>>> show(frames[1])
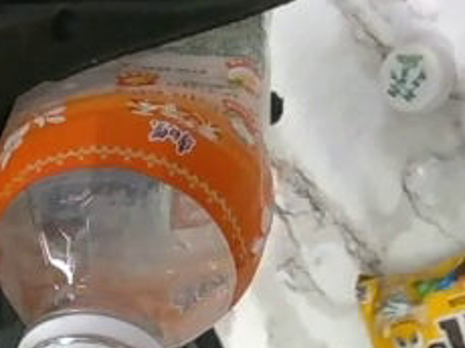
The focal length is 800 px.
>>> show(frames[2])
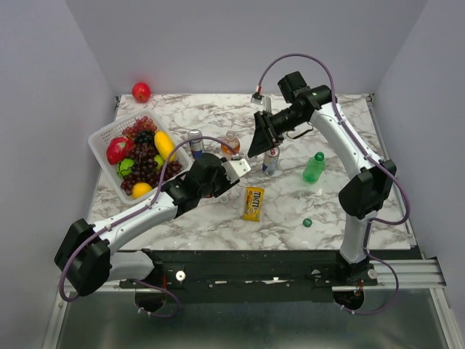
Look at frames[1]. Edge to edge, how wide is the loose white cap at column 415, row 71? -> The loose white cap at column 415, row 71: about 30 mm.
